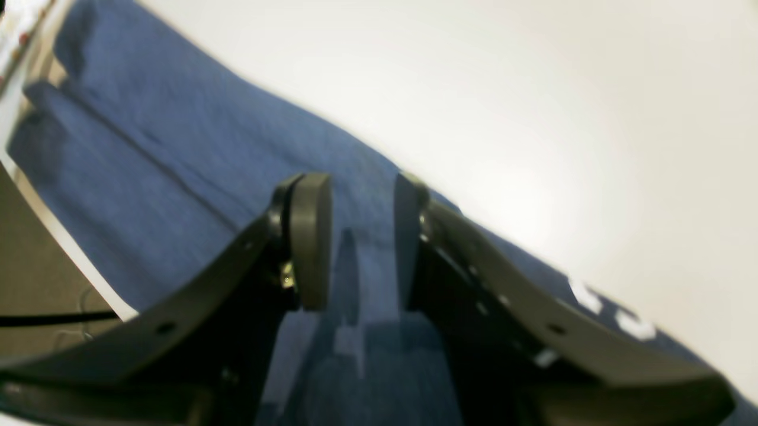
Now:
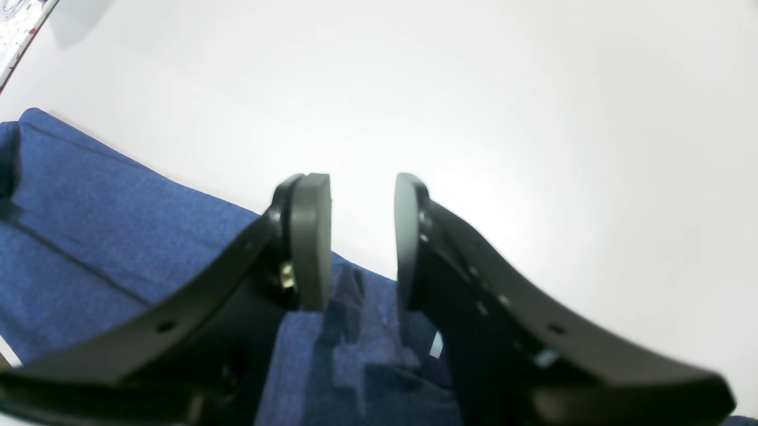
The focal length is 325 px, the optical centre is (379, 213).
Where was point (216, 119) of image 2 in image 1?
[313, 25]
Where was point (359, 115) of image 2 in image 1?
[485, 39]
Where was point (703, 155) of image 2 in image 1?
out of view
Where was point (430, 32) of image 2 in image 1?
out of view
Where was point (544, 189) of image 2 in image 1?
[720, 164]
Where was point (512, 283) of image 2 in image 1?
on the gripper
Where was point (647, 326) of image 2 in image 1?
out of view
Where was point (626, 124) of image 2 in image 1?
out of view
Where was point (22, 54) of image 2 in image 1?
out of view
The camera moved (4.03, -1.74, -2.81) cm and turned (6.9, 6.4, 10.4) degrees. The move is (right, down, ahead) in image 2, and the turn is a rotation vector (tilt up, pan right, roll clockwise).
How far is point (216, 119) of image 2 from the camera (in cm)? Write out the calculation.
In image 1: (313, 25)
Lens distortion: small
Corrected for the turn = (313, 25) rotated by (-6.9, -6.4, -10.4) degrees = (250, 86)
Parallax in x = 250 - 216 = 34 px
Pixels from centre = 250 - 379 = -129 px
Depth = (focal length * move right - pixels from centre * move ahead) / parallax = (325 * 4.03 - (-129) * (-2.81)) / 34 = (1309.75 - 362.49) / 34 = 947.26 / 34 = 27.9 cm
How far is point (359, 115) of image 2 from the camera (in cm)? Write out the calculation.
In image 1: (485, 39)
Lens distortion: small
Corrected for the turn = (485, 39) rotated by (-6.9, -6.4, -10.4) degrees = (415, 78)
Parallax in x = 415 - 359 = 56 px
Pixels from centre = 415 - 379 = 36 px
Depth = (focal length * move right - pixels from centre * move ahead) / parallax = (325 * 4.03 - 36 * (-2.81)) / 56 = (1309.75 - (-101.16)) / 56 = 1410.91 / 56 = 25.2 cm
